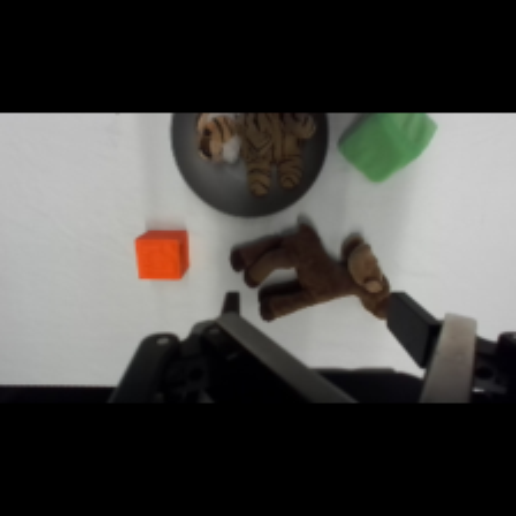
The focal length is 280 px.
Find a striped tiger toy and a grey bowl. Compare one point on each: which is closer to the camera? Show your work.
Striped tiger toy: at (266, 141), depth ≈ 28.9 cm
Grey bowl: at (224, 187), depth ≈ 35.8 cm
Depths: 28.9 < 35.8
Closer: striped tiger toy
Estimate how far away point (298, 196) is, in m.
0.330
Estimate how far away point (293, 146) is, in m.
0.331
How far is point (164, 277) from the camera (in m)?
0.372
